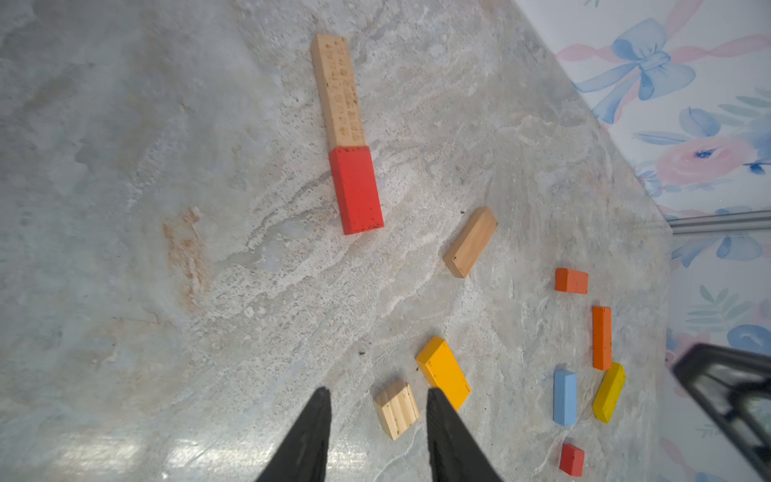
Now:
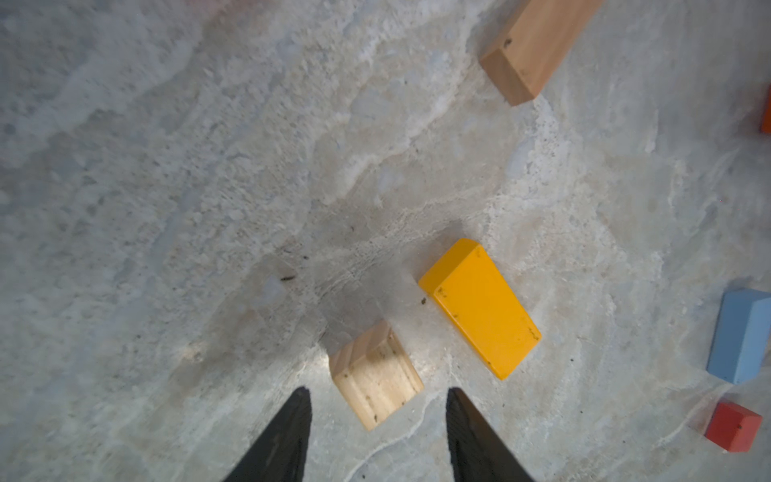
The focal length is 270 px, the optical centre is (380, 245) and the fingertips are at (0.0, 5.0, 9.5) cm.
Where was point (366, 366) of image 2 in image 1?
[396, 400]
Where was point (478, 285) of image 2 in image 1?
[444, 360]
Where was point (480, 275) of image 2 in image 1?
[445, 354]
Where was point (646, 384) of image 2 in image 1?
[523, 428]
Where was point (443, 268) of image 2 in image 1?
[428, 350]
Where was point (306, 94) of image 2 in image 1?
[380, 271]
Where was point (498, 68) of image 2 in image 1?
[450, 264]
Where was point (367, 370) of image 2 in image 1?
[396, 402]
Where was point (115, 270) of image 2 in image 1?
[294, 346]
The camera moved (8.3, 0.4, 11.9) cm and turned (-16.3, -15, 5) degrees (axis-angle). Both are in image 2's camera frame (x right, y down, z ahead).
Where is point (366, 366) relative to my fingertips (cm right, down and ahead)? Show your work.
Same point in image 1: (396, 400)
Lens distortion: small
Corrected for the turn = (396, 400) rotated by (16.3, 15, -5) degrees = (474, 310)
Disparity in x = 474 − 366 = 108 px
Pixels from centre = 474 − 380 = 94 px
Depth = (focal length × move right − pixels from centre × move ahead) / disparity = (270 × 8.3 − 94 × 11.9) / 108 = (2241 − 1118.6) / 108 = 1122.4 / 108 = 10.4 cm
Right of the camera ≈ -0.5 cm
Down from the camera ≈ 4.4 cm
Offset = (right, down, depth) − fingertips = (-0.5, 4.4, 10.4) − (0.0, 5.0, 9.5) = (-0.5, -0.6, 0.9) cm
Between the fingers? maybe
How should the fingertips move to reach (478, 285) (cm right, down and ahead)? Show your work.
Same point in image 1: (444, 360)
Lens distortion: small
Corrected for the turn = (444, 360) rotated by (16.3, 15, -5) degrees = (525, 275)
Disparity in x = 525 − 478 = 47 px
Pixels from centre = 525 − 380 = 145 px
Depth = (focal length × move right − pixels from centre × move ahead) / disparity = (270 × 8.3 − 145 × 11.9) / 47 = (2241 − 1725.5) / 47 = 515.5 / 47 = 11.0 cm
Right of the camera = (x − centre x) × depth / focal length = (478 − 380) × 11.0 / 270 = 4.0 cm
Down from the camera = (y − centre y) × depth / focal length = (285 − 245) × 11.0 / 270 = 1.6 cm
Offset = (right, down, depth) − fingertips = (4.0, 1.6, 11.0) − (0.0, 5.0, 9.5) = (4.0, -3.4, 1.5) cm
Between the fingers? no
